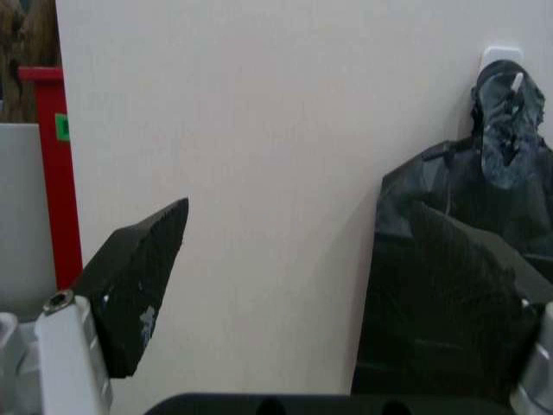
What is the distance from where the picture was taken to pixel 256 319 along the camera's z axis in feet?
1.586

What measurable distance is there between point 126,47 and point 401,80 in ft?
1.290

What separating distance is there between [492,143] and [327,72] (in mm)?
222

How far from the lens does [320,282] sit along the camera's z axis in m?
0.465

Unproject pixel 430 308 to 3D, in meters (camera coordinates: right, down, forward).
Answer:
(0.226, 0.107, 0.406)

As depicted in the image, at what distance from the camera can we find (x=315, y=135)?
0.417 m

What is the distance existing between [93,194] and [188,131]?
176 mm

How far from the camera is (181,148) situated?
42.7 centimetres

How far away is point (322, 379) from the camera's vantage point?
504 mm

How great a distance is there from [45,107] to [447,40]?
2.354 ft

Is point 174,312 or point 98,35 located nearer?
point 98,35

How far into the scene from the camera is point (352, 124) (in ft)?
1.352

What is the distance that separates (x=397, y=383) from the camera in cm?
43.1

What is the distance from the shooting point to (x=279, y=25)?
387mm

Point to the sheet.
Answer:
[449, 286]

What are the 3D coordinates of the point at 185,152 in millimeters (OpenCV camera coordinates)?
(-137, -65, 428)

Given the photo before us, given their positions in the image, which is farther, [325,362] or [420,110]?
[325,362]
